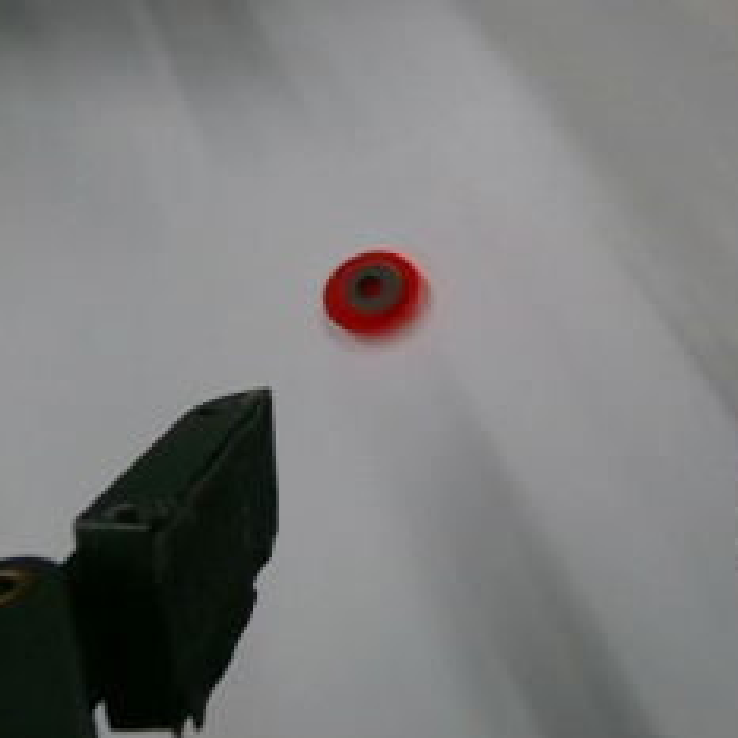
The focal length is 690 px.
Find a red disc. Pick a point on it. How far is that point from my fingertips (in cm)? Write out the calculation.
Where the fingertips would meet: at (496, 432), depth ≈ 11.2 cm
Red disc: at (372, 292), depth ≈ 20.7 cm
Ahead = object depth - fingertip depth = 20.7 - 11.2 = 9.5 cm
Right of the fingertips ≈ -3.0 cm
Down from the fingertips ≈ -3.5 cm
Total distance = sqrt(ahead^2 + right^2 + down^2) = sqrt(9.5^2 + (-3.0)^2 + (-3.5)^2) = 10.6 cm
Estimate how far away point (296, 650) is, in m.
0.17
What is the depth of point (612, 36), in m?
0.25
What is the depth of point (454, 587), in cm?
16.9
